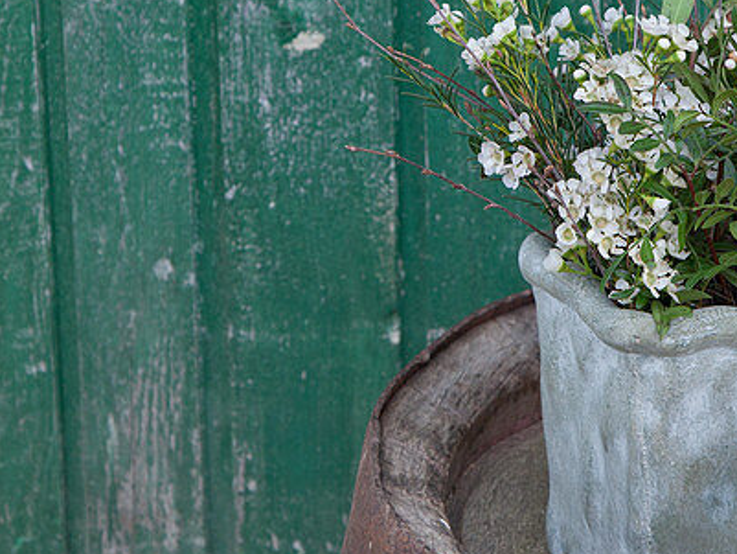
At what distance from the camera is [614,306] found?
116 centimetres

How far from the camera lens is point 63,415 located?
79.2 inches

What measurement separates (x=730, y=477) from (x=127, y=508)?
1.01 meters

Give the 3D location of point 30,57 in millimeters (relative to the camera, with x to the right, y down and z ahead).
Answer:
(-363, -236, 1902)

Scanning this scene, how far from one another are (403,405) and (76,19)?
70 centimetres

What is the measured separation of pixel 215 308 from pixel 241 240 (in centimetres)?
8

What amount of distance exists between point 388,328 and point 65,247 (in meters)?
0.37

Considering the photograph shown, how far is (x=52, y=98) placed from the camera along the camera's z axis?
1.92 meters

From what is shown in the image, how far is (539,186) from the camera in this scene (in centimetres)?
125

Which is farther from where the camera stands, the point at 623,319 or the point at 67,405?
the point at 67,405

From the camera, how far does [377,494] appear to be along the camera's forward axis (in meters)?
1.25

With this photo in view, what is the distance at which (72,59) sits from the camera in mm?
1899

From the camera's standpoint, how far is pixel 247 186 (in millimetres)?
1922

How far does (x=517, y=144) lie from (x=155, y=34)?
2.46ft

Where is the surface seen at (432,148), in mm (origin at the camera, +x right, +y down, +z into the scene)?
(69, -138, 1878)

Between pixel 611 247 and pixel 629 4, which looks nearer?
pixel 611 247

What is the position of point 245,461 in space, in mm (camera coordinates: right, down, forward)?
(-138, 207, 2005)

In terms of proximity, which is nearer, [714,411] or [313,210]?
[714,411]

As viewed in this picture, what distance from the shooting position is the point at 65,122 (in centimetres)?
192

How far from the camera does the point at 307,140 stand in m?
1.90

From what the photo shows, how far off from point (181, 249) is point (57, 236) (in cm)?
14
